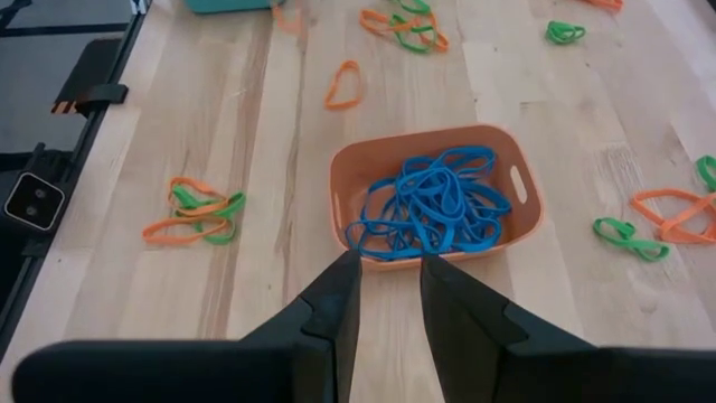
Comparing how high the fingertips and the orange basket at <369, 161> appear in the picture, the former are lower.
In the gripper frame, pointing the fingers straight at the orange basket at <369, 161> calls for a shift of 0.3cm to the left and 2.2cm down.
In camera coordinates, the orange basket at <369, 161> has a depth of 31.8cm.
